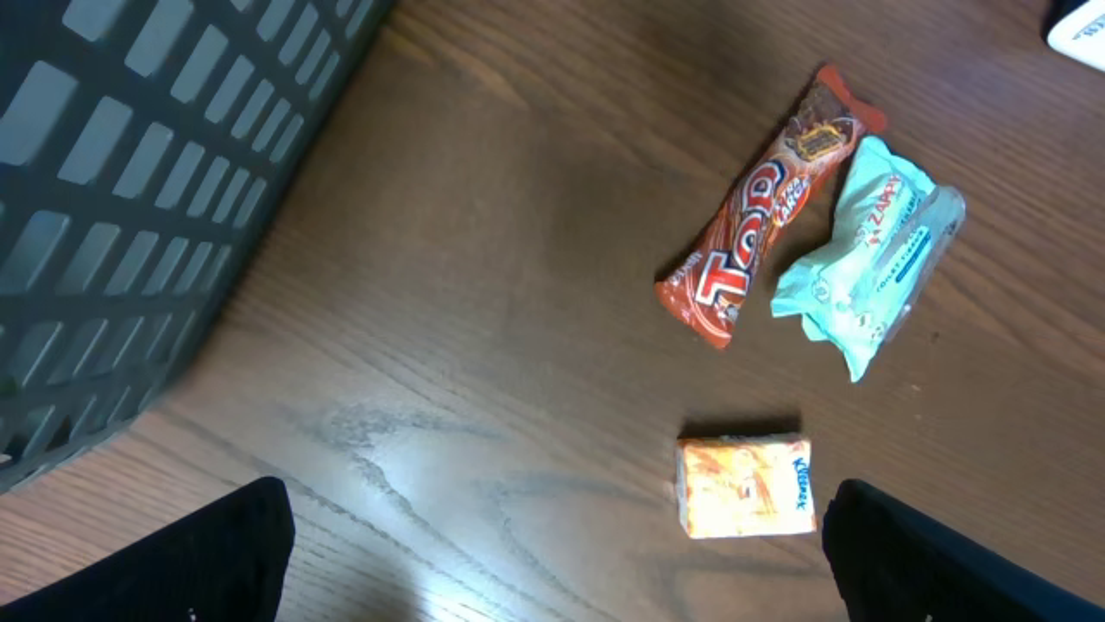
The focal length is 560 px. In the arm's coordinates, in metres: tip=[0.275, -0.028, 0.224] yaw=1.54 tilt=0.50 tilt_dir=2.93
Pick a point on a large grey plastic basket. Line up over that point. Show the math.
Large grey plastic basket: at (166, 94)
Spot straight below the gripper: (514, 383)
Offset right in the picture: about -0.115 m
Offset up in the picture: about 0.105 m
Picture right, in the arm's axes = (cos(yaw), sin(yaw)) = (cos(1.54), sin(1.54)) = (0.031, 1.000)
Picture up, in the arm's axes = (-sin(yaw), cos(yaw)) = (-1.000, 0.031)
Move = offset right * picture right + offset up * picture up = -0.115 * (0.031, 1.000) + 0.105 * (-1.000, 0.031) = (-0.109, -0.112) m
New position = tip + move = (0.275, -0.028) + (-0.109, -0.112) = (0.166, -0.140) m
Distance to move = sqrt((-0.109)^2 + (-0.112)^2) = 0.156 m
Lined up to begin with (within 0.02 m)? 0.156 >= 0.02, so no
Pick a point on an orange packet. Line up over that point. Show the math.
Orange packet: at (703, 291)
Spot straight below the gripper: (514, 383)
Offset right in the picture: about 0.103 m
Offset up in the picture: about 0.054 m
Picture right, in the arm's axes = (cos(yaw), sin(yaw)) = (cos(1.54), sin(1.54)) = (0.031, 1.000)
Picture up, in the arm's axes = (-sin(yaw), cos(yaw)) = (-1.000, 0.031)
Move = offset right * picture right + offset up * picture up = 0.103 * (0.031, 1.000) + 0.054 * (-1.000, 0.031) = (-0.051, 0.105) m
New position = tip + move = (0.275, -0.028) + (-0.051, 0.105) = (0.224, 0.077) m
Distance to move = sqrt((-0.051)^2 + 0.105^2) = 0.117 m
Lined up to begin with (within 0.02 m)? 0.117 >= 0.02, so no
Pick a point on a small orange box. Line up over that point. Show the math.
Small orange box: at (743, 476)
Spot straight below the gripper: (514, 383)
Offset right in the picture: about 0.126 m
Offset up in the picture: about -0.047 m
Picture right, in the arm's axes = (cos(yaw), sin(yaw)) = (cos(1.54), sin(1.54)) = (0.031, 1.000)
Picture up, in the arm's axes = (-sin(yaw), cos(yaw)) = (-1.000, 0.031)
Move = offset right * picture right + offset up * picture up = 0.126 * (0.031, 1.000) + (-0.047) * (-1.000, 0.031) = (0.051, 0.125) m
New position = tip + move = (0.275, -0.028) + (0.051, 0.125) = (0.326, 0.097) m
Distance to move = sqrt(0.051^2 + 0.125^2) = 0.135 m
Lined up to begin with (within 0.02 m)? 0.135 >= 0.02, so no
